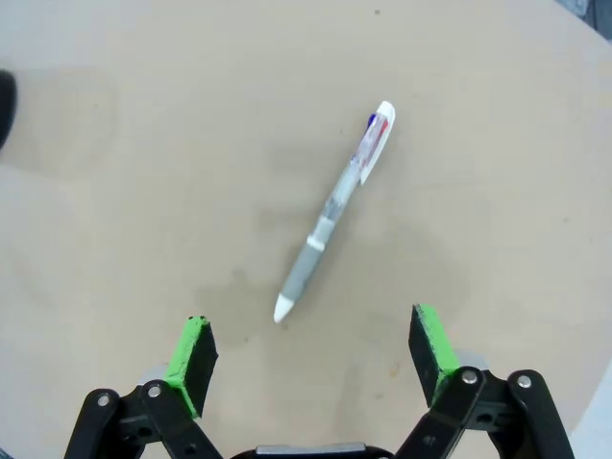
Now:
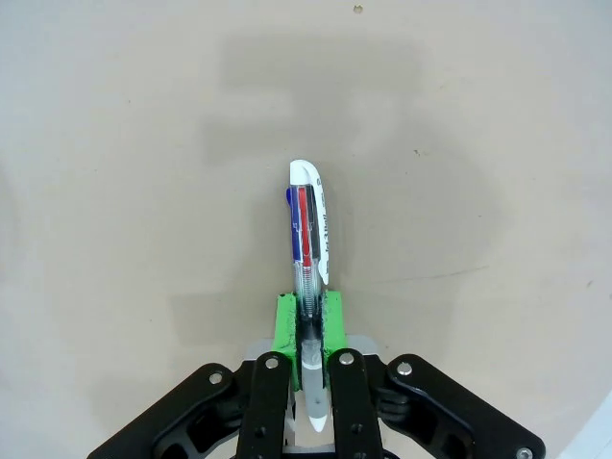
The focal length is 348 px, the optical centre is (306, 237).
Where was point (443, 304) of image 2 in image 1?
[438, 211]
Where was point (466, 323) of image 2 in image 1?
[459, 233]
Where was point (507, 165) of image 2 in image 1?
[475, 109]
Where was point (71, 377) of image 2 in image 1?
[112, 273]
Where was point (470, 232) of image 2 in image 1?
[453, 154]
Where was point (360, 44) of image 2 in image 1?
[374, 30]
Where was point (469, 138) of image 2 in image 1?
[445, 89]
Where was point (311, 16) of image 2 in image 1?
[346, 13]
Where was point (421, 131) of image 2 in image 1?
[413, 82]
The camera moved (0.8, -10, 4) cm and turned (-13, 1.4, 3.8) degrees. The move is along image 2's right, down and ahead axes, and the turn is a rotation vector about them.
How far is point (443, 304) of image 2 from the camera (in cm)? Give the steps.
Same point in image 1: (438, 211)
Lens distortion: too large to triangulate
Depth by eye: about 15.8 cm
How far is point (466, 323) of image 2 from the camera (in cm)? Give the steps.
Same point in image 1: (459, 233)
Lens distortion: too large to triangulate
Depth by eye: about 16.3 cm
